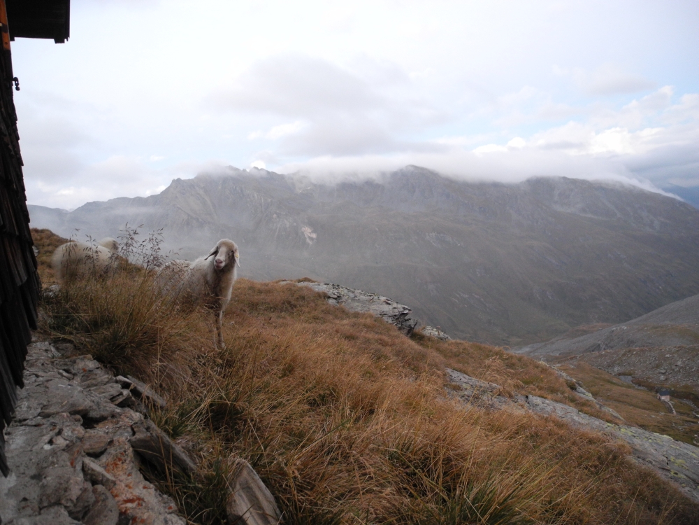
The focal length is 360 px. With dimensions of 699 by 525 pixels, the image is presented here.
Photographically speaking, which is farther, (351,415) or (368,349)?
(368,349)

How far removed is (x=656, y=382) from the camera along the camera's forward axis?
2862 inches

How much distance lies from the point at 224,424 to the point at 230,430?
118 mm

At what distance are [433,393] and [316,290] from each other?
46.6 feet

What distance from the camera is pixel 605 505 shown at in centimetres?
616

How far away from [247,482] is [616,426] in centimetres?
1545

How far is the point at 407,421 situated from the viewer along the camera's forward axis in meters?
4.63

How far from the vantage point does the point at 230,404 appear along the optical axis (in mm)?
3877

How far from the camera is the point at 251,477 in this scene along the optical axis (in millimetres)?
2965

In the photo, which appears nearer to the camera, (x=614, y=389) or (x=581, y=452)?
(x=581, y=452)

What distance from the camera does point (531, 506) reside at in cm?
344

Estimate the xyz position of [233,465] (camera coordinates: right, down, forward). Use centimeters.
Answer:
(-95, 166, 295)

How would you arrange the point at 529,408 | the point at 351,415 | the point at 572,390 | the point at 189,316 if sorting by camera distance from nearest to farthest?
the point at 351,415
the point at 189,316
the point at 529,408
the point at 572,390

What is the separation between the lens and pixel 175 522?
2.40 metres

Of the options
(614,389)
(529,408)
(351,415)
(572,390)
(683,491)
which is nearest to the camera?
(351,415)

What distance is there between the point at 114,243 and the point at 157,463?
863cm

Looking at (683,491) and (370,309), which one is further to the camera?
(370,309)

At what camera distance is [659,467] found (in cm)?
976

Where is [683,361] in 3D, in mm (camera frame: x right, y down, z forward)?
(70200, 20759, 75688)

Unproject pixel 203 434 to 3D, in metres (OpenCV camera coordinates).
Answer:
(-1.37, 1.60, 3.37)

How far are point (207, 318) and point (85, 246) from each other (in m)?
4.33

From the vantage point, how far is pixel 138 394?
362cm

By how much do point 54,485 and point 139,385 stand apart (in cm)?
162
